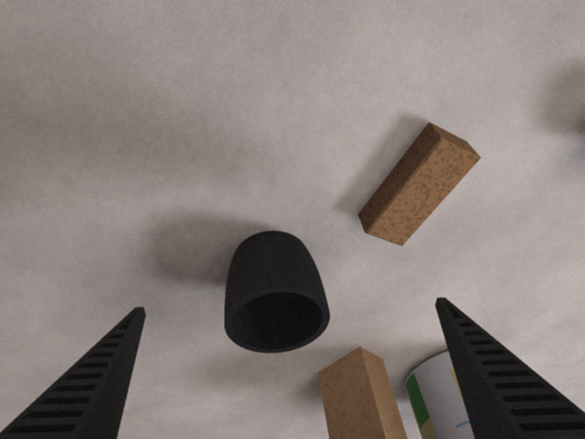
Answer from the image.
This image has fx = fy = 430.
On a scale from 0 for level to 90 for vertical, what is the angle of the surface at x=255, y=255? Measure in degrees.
about 84°

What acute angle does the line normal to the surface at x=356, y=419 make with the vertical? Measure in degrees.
about 90°

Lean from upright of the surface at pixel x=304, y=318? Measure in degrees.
about 2°

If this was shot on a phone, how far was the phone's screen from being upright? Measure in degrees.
about 50°

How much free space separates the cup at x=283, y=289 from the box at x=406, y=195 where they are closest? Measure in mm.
about 27 millimetres

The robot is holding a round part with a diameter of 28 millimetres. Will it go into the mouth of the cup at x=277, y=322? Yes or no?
yes

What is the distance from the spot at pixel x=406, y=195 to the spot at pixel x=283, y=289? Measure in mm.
about 66 millimetres

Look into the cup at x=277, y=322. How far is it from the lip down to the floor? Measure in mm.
about 38 millimetres

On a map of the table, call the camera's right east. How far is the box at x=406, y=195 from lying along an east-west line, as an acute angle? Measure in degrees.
about 62°

